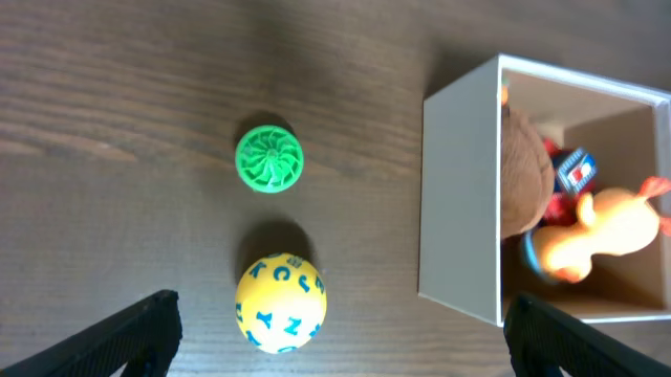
If you want to line up with the brown plush toy, is it a left or a right move? Format: JSON
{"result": "right"}
From the wrist camera view, how far is the ball seen at (280, 294) from the fingertips (centimeters)? Roughly is fine. Format: JSON
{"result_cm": 13}
Along the approach direction, how far is the brown plush toy past the fingertips (centimeters)? Roughly is fine. Format: JSON
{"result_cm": 16}
